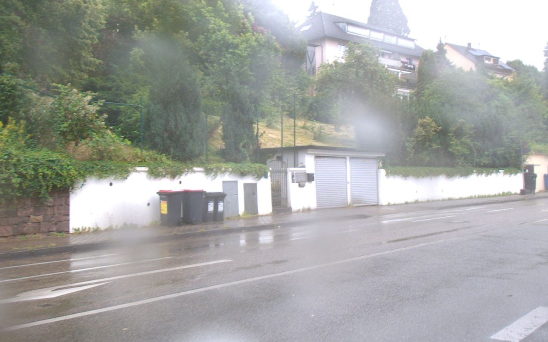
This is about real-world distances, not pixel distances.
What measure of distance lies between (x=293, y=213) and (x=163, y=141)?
6.52 meters

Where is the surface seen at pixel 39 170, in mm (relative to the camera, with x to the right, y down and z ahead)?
(-5861, -17, 15157)

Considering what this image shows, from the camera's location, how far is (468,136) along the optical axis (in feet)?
123

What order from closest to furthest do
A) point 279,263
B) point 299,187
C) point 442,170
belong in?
point 279,263
point 299,187
point 442,170

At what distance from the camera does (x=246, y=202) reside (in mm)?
21715

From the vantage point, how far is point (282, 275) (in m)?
8.53

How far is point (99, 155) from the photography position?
1718 cm

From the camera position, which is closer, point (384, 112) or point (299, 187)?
point (299, 187)

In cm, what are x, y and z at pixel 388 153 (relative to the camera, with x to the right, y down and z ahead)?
(558, -82, 2977)

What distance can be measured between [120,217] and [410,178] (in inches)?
704

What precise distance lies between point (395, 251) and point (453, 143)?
25283 mm

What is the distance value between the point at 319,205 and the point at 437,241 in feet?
44.1

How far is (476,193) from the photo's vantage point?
37.6m

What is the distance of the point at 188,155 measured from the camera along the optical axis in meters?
19.9

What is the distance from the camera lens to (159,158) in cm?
1916

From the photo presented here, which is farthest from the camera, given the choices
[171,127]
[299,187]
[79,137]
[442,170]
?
[442,170]

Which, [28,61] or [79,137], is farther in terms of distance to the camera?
[28,61]

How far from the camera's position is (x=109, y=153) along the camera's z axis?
17567mm

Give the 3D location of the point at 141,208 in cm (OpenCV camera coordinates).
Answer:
(-391, 106, 1801)

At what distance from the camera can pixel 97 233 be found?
16.6 meters

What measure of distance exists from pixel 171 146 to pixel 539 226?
11.0 metres

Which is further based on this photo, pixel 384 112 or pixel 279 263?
pixel 384 112

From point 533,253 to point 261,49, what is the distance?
1567 cm
